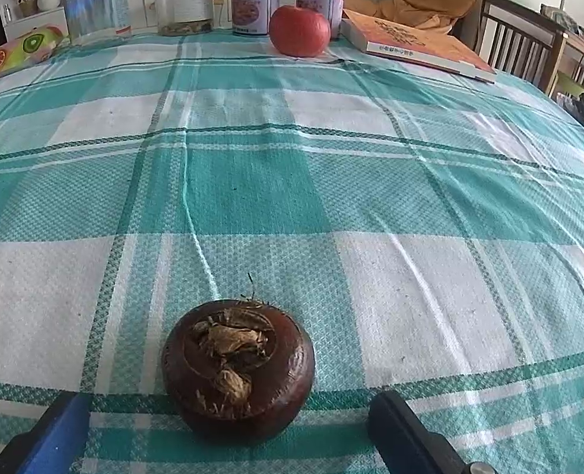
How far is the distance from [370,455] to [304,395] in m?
0.033

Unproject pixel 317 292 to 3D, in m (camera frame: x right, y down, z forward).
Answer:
(0.010, 0.021, 0.142)

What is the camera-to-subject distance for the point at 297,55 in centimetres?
36.7

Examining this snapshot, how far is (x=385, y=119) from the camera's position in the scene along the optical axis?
26.9cm

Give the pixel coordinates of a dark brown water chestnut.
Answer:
[238, 378]

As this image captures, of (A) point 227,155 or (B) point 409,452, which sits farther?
(A) point 227,155

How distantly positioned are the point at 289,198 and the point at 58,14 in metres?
2.968

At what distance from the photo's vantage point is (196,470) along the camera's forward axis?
88 mm

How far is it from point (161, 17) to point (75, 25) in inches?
4.82

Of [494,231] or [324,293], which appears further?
[494,231]

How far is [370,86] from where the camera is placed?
32.2 cm

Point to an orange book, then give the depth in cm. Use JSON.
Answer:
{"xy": [416, 40], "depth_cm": 44.1}

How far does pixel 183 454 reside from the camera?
0.297 ft

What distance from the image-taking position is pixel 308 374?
0.098 meters

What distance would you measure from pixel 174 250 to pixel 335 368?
0.268ft

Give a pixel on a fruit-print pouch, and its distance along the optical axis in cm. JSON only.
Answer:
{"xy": [19, 48], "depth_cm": 35.3}

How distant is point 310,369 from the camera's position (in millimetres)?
99

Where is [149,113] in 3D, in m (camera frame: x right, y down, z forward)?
(-0.100, -0.094, 0.243)

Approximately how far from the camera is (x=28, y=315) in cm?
11.6

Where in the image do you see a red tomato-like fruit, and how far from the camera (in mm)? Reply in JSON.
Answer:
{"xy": [299, 29], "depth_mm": 344}

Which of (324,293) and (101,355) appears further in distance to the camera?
(324,293)
